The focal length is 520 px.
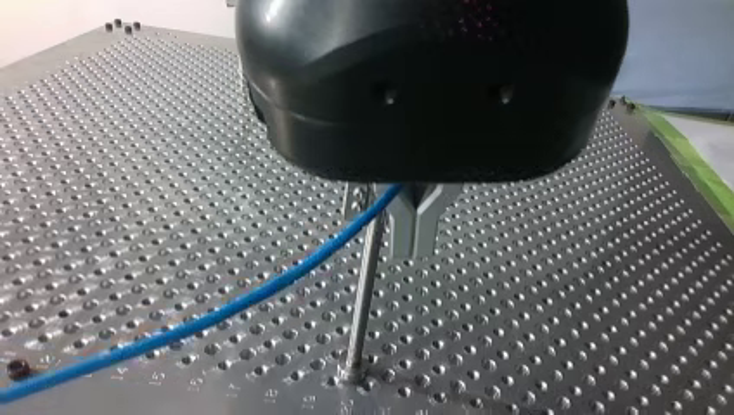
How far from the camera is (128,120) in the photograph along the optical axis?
21.14 inches

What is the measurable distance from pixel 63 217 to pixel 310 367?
227mm

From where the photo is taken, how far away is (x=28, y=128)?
49.2 centimetres

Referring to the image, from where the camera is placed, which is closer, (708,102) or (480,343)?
(480,343)

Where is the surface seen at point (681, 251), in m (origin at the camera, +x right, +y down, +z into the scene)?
(0.268, 0.024, 0.459)

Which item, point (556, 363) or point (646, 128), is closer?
point (556, 363)

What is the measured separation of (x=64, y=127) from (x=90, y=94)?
9.1cm

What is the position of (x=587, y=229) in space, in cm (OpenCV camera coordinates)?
(19.1, 0.5, 46.9)

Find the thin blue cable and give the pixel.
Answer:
(217, 315)

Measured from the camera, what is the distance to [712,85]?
2.930 ft

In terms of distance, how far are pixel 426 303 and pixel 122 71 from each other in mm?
514

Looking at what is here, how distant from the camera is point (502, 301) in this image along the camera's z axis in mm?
369

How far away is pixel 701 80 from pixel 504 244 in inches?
28.02

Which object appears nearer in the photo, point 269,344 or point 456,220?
point 269,344

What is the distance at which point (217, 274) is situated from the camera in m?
0.353

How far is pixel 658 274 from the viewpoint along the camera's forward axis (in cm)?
42.3

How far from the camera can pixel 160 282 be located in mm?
343

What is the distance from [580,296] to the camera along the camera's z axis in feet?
1.267
